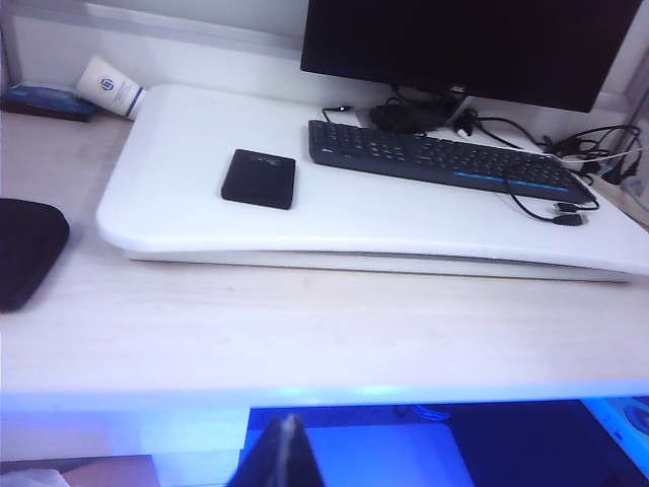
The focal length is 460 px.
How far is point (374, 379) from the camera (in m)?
0.42
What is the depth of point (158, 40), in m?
0.77
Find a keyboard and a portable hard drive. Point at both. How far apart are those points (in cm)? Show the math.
Keyboard: pixel (429, 159), depth ≈ 68.3 cm
Portable hard drive: pixel (260, 178), depth ≈ 55.4 cm
Difference in the image plane ≈ 23.5 cm
Depth difference = 68.3 - 55.4 = 12.9 cm
Total distance = sqrt(difference in the image plane^2 + depth difference^2) = sqrt(23.5^2 + 12.9^2) = 26.8 cm
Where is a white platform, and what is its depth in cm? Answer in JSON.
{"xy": [163, 212], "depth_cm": 47.0}
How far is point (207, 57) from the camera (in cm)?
79.1
